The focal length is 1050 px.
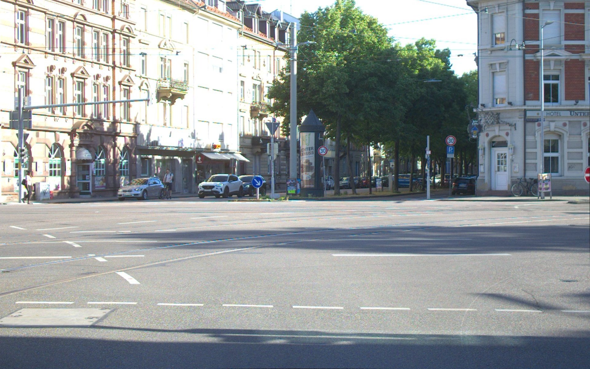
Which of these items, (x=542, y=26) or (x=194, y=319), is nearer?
(x=194, y=319)

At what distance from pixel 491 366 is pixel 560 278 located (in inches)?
250

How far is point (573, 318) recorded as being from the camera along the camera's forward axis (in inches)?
414

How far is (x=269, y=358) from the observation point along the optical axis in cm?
819

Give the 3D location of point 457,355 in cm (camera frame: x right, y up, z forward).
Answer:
(133, -139, 848)

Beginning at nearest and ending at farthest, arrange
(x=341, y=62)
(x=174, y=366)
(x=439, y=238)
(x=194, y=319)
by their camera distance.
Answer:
1. (x=174, y=366)
2. (x=194, y=319)
3. (x=439, y=238)
4. (x=341, y=62)

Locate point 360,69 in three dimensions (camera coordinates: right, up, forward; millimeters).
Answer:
(4436, 7236, 68962)

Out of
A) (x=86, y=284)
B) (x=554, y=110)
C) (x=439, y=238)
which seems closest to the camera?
(x=86, y=284)

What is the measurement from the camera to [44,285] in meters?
12.6

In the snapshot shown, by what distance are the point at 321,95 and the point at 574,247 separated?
5020 centimetres

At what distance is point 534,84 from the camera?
189ft

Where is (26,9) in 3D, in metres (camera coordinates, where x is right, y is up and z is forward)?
(-15.43, 9.88, 61.01)

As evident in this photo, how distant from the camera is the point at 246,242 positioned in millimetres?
19468

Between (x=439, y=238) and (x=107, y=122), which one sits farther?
(x=107, y=122)

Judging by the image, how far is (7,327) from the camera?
9.36m

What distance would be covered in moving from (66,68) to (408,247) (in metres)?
50.5

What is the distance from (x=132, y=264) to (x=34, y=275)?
1.75 meters

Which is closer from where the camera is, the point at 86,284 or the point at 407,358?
the point at 407,358

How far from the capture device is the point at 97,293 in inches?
465

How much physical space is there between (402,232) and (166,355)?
48.1 feet

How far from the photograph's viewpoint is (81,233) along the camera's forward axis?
22.2 m

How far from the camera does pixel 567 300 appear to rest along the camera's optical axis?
1187 centimetres

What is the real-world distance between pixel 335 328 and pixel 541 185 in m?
49.5
